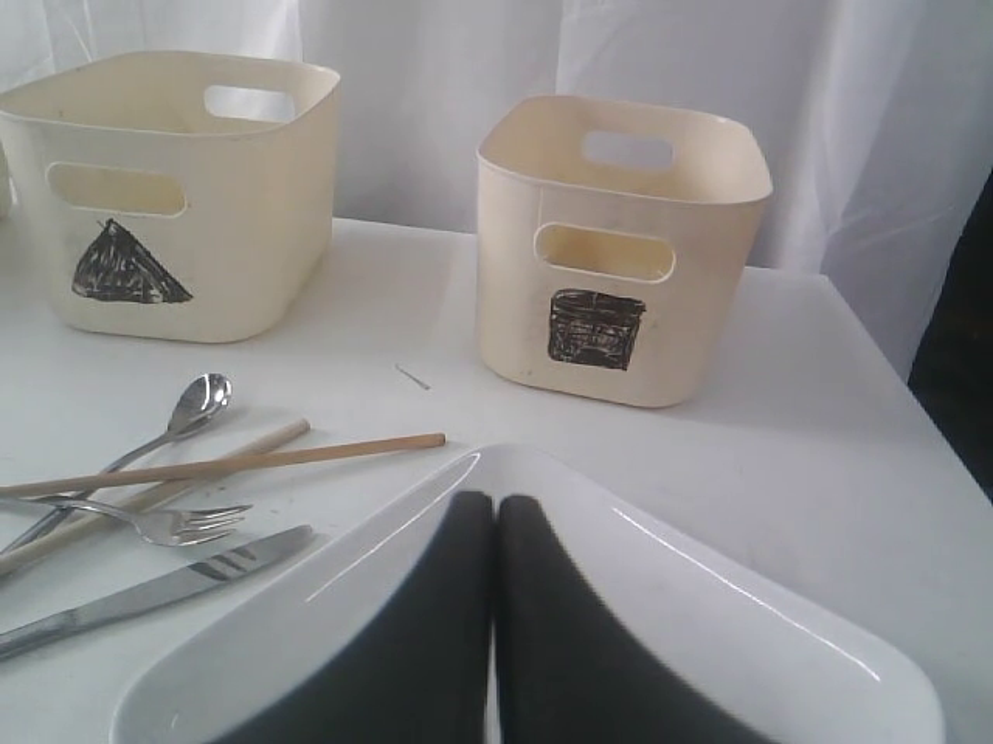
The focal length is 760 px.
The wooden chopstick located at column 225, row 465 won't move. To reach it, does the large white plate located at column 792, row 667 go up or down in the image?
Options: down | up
up
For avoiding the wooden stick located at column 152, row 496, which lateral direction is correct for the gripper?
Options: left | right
right
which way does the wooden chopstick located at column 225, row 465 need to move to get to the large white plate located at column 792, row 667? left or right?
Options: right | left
right
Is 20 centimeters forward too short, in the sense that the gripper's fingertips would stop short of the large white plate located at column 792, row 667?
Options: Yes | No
No
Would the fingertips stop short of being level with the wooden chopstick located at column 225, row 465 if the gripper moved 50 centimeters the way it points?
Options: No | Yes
No
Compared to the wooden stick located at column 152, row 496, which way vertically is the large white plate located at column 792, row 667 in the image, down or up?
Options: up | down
down
